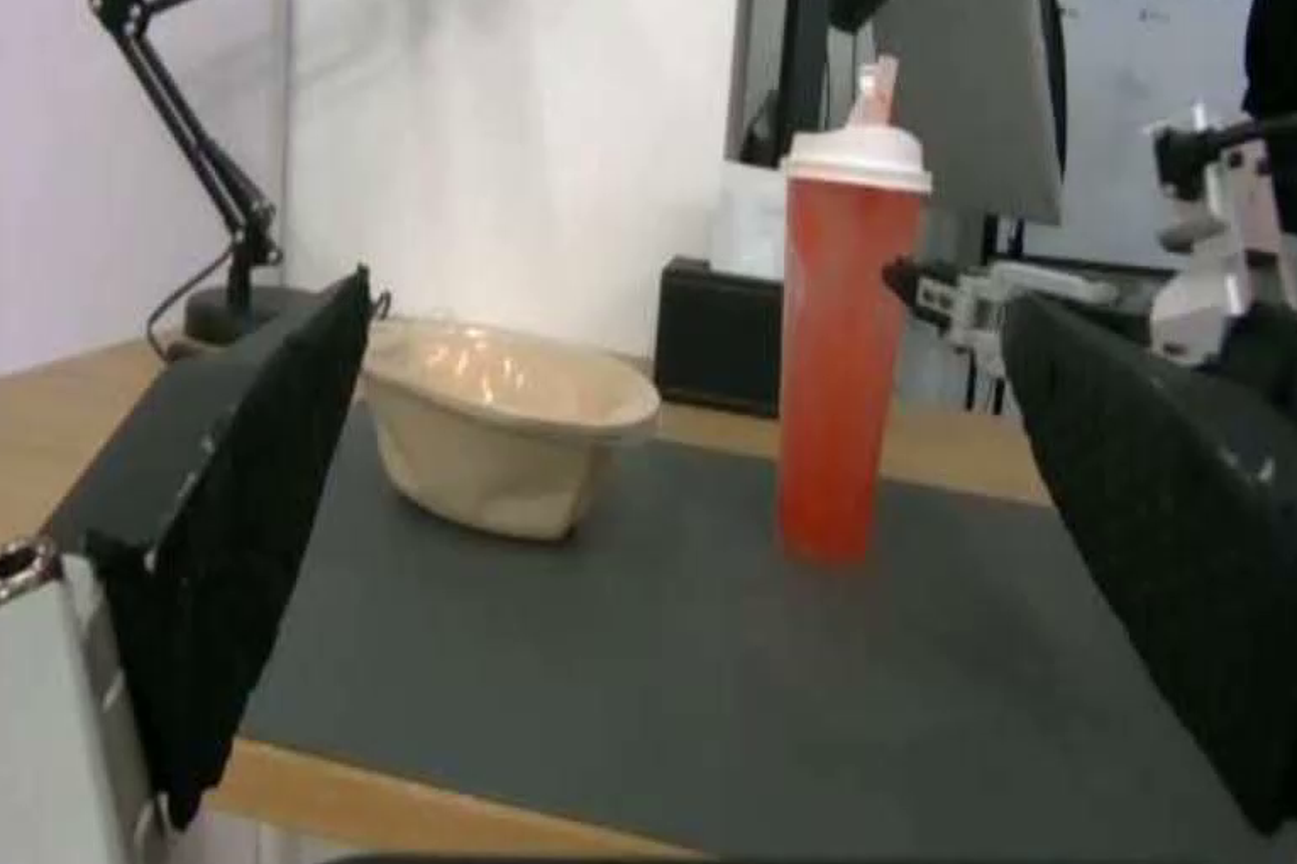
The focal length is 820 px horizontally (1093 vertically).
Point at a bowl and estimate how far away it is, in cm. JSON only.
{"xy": [507, 422], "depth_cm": 42.7}
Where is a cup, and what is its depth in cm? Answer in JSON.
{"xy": [847, 365], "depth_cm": 46.6}
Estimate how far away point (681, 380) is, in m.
0.78
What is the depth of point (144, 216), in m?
1.00
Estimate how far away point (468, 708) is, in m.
0.34
